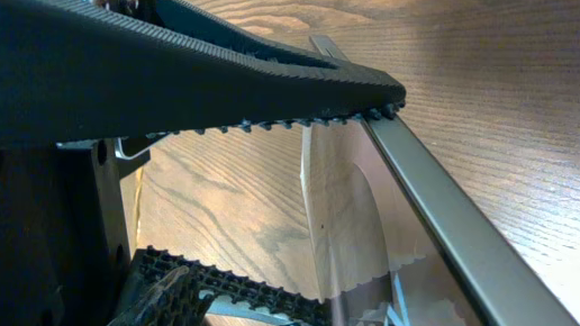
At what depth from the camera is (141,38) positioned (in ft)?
0.150

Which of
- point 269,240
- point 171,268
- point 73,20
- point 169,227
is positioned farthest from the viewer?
point 169,227

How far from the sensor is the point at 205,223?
0.510 m

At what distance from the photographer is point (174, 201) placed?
60.8 cm

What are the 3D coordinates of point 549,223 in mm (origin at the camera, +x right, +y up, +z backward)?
(129, -30, -177)

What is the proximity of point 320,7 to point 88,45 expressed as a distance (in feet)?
1.001

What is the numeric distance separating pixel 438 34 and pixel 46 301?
235 millimetres

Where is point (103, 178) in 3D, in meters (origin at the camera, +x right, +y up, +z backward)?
(-0.052, -0.004, -0.102)

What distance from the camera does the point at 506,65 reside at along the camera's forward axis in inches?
7.64

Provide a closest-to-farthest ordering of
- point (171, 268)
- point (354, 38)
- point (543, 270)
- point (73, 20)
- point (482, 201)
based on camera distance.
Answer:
1. point (73, 20)
2. point (171, 268)
3. point (543, 270)
4. point (482, 201)
5. point (354, 38)

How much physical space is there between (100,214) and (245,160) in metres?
0.322

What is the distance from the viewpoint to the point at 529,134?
0.605ft

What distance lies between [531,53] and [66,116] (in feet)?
0.697

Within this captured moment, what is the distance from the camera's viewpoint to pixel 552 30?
176 mm

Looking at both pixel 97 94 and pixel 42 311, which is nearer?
pixel 97 94

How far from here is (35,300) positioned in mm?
73

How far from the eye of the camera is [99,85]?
0.045 m

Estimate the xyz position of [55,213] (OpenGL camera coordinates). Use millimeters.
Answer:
(-53, -11, -83)

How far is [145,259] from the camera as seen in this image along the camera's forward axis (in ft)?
0.448

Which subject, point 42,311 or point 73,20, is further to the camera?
point 42,311

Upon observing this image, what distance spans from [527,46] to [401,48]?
0.265 feet

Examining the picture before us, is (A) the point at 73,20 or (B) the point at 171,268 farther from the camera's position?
(B) the point at 171,268

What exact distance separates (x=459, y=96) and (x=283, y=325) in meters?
0.170
